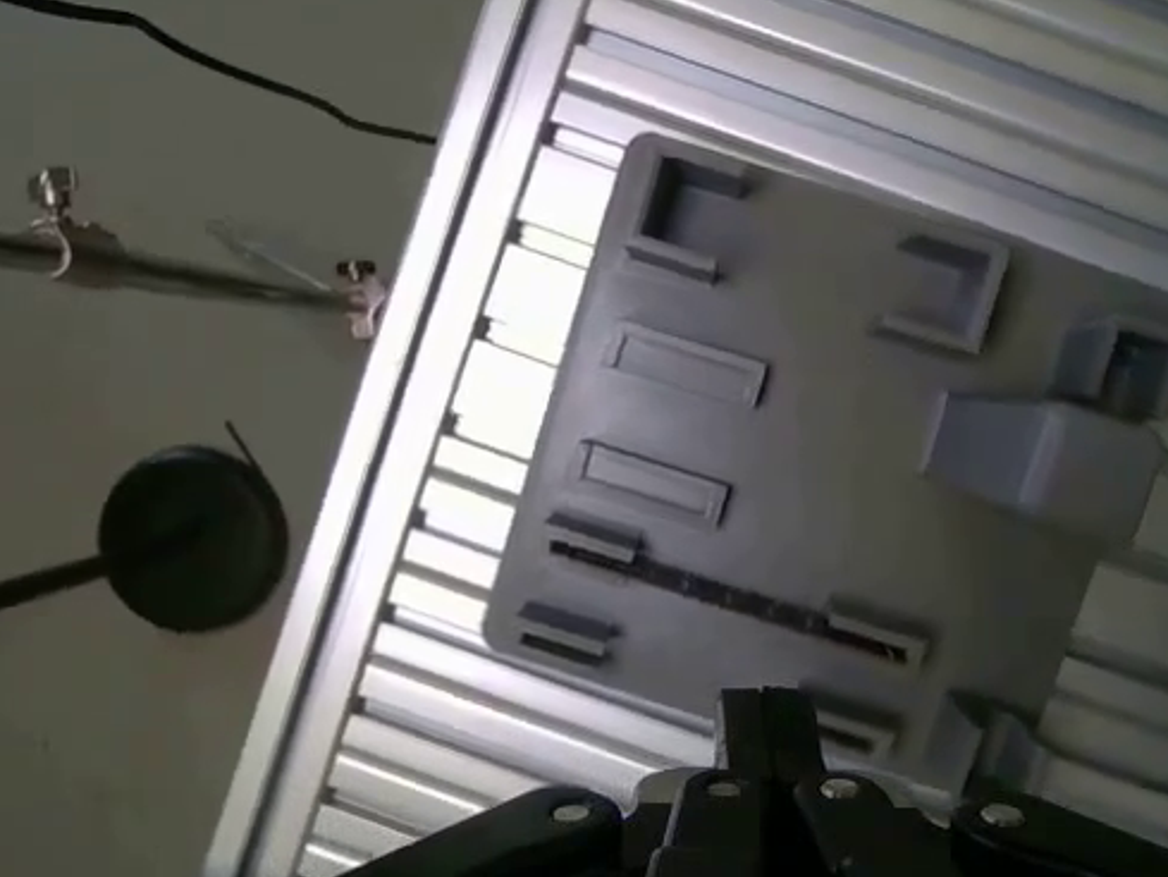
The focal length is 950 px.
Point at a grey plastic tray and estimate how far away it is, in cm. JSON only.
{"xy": [739, 519], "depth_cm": 35.8}
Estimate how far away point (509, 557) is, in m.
0.361
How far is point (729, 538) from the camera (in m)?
0.359
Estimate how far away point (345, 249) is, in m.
1.162
